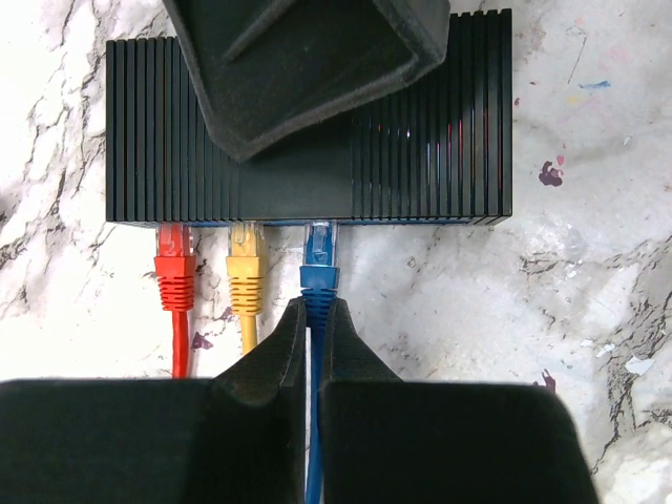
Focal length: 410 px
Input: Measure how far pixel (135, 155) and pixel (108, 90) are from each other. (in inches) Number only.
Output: 1.0
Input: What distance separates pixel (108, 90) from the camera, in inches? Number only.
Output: 5.6
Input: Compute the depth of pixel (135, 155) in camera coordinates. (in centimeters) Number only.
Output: 14.4
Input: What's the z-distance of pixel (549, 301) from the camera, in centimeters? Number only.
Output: 15.3
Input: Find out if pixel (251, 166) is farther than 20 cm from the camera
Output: no
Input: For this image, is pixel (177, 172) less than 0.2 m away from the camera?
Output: yes
